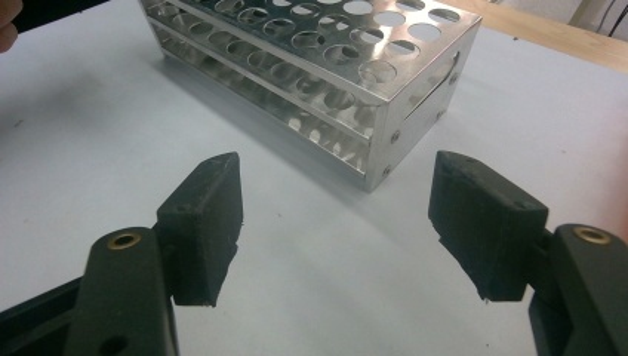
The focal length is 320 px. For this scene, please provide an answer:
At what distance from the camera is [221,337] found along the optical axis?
0.158 m

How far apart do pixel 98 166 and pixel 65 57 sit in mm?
166

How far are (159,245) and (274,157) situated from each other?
16.1 cm

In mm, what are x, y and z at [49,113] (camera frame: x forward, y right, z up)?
(263, -217, 53)

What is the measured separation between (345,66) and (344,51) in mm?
13

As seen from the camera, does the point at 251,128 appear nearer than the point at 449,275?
No

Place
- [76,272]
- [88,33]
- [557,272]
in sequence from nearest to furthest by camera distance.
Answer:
[557,272] < [76,272] < [88,33]

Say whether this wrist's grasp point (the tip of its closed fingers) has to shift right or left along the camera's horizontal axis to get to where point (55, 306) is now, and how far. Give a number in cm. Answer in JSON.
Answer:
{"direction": "left", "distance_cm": 6.0}

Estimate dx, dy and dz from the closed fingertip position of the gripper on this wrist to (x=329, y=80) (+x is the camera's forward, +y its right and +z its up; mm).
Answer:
(54, -1, 57)

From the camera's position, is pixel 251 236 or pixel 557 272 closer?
pixel 557 272

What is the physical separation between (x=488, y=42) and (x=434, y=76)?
160 mm

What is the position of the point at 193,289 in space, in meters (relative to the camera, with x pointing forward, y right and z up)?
(0.074, -0.028, -0.026)

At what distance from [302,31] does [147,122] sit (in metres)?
0.148

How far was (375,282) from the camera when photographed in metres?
0.172

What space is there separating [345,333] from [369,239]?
0.053 metres

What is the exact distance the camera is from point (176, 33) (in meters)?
0.255

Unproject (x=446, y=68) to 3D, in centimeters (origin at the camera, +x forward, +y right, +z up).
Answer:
(19.9, 8.3, 6.8)

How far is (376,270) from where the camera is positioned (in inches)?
6.92

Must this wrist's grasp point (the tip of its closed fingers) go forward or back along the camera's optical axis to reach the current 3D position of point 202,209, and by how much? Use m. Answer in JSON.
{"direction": "back", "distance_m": 0.041}

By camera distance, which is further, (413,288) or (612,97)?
(612,97)

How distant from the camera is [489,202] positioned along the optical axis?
0.251 feet

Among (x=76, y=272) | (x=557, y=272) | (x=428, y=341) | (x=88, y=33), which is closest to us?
(x=557, y=272)

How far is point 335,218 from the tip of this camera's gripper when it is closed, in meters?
0.086

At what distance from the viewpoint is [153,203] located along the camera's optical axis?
20.7cm

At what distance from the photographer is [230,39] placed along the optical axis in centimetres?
22.9

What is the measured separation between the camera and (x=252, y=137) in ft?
0.786

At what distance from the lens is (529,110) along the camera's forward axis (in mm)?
247
